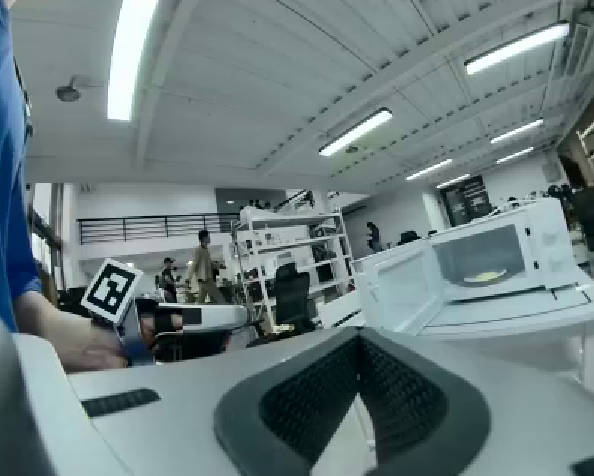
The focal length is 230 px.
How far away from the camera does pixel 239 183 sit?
3.841 metres

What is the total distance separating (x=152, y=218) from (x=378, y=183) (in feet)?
14.272

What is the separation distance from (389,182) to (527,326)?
4390 mm

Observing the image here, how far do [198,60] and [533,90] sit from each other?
4545 millimetres

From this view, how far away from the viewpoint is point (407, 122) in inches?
119.92

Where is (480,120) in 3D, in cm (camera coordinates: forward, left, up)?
(284.2, -318.9, 211.0)

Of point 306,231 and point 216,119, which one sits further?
point 306,231

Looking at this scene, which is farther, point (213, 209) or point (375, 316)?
point (213, 209)

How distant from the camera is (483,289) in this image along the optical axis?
0.541m

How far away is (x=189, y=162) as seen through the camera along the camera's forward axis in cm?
335.7

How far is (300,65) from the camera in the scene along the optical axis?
1879 mm

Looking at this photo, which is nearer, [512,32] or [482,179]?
[512,32]

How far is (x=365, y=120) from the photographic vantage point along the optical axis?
241.2 cm

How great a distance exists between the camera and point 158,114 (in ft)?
7.295

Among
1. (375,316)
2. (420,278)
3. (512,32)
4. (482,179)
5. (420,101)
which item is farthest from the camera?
(482,179)

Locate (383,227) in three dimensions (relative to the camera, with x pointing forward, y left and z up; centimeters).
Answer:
(422.8, -168.7, 19.5)

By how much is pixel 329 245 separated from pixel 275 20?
3337mm

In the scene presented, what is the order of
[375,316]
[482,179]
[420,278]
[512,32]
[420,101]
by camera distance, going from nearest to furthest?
[375,316], [420,278], [512,32], [420,101], [482,179]

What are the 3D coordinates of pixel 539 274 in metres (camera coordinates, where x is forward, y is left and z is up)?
(0.402, -0.659, -0.122)

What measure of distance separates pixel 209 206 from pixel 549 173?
6.726m

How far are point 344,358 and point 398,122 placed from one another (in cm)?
382.5

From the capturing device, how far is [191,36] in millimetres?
1401

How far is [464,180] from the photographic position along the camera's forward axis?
3.781 meters
